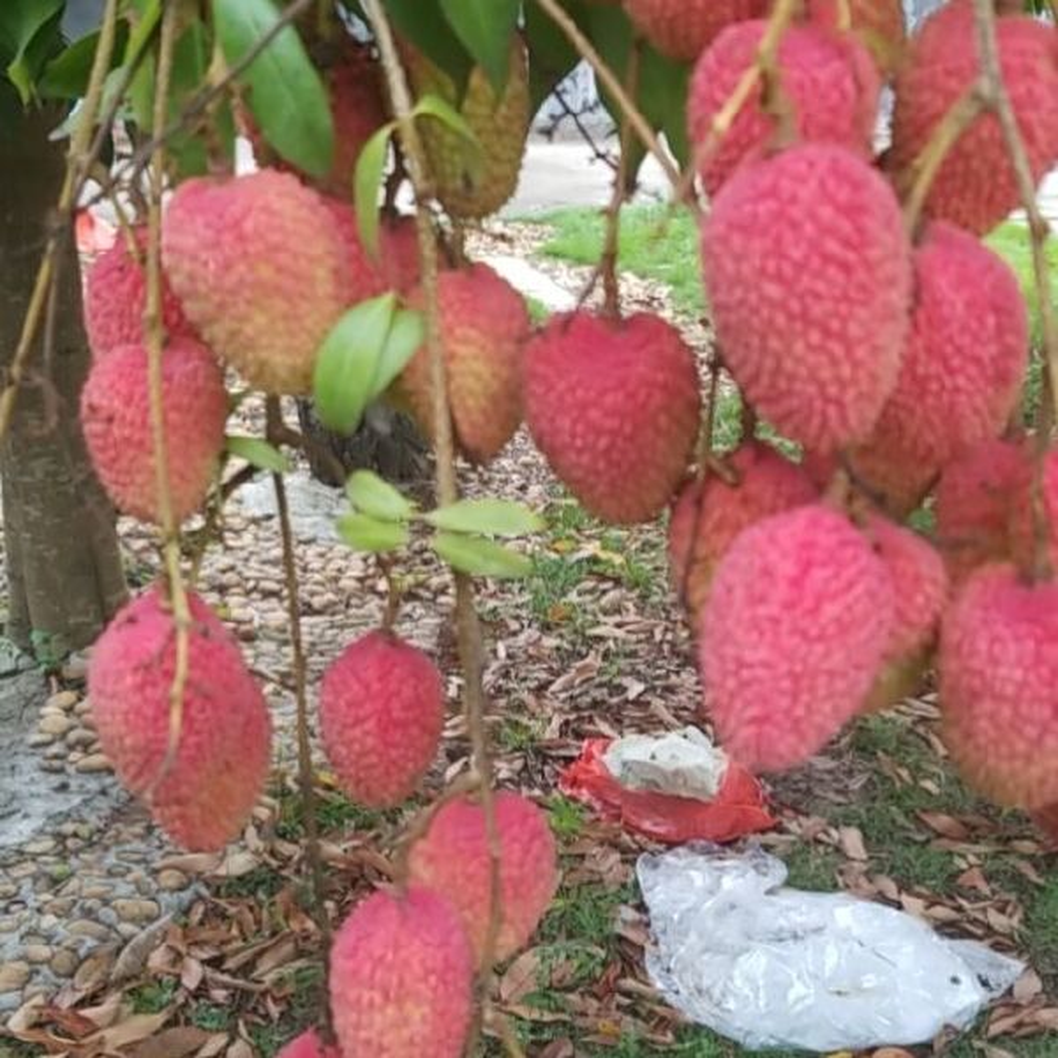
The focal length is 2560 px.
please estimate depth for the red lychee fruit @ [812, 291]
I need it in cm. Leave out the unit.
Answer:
34.6
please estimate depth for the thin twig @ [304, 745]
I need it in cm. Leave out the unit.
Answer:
46.0
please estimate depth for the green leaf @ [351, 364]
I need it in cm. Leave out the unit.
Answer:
38.5
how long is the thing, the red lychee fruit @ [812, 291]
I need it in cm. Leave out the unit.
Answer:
4.1
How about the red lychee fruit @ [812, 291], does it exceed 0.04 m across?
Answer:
No
